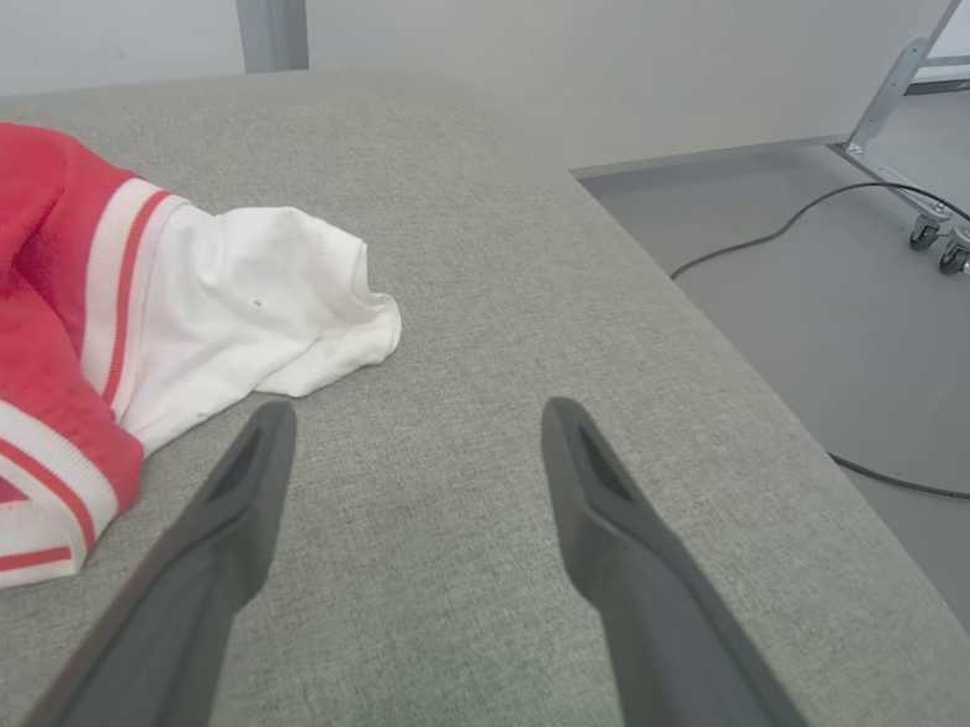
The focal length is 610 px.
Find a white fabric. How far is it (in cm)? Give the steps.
Location: (265, 317)
Opposite edges: (142, 337), (365, 255)
Apparent size = sqrt((365 - 142)^2 + (337 - 255)^2) = 238 px
Real size ≈ 7.2 cm
Distance from the camera = focal length * real size / apparent size = 610 * 7.2 / 238 = 18.5 cm
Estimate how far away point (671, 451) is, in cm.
19.8
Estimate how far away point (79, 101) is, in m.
0.319
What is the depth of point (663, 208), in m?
0.844
